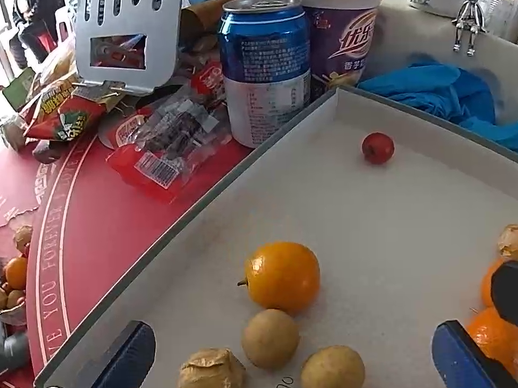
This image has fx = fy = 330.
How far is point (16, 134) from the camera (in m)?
0.339
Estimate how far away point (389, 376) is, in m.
0.139
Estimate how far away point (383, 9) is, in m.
0.228
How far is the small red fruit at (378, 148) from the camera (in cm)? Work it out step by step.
True span: about 2.3 cm
Edge pixels: (378, 132), (378, 165)
Span in pixels = 165 - 132 = 33 px
Distance = focal length * true span / span in pixels = 330 * 2.3 / 33 = 23.0 cm
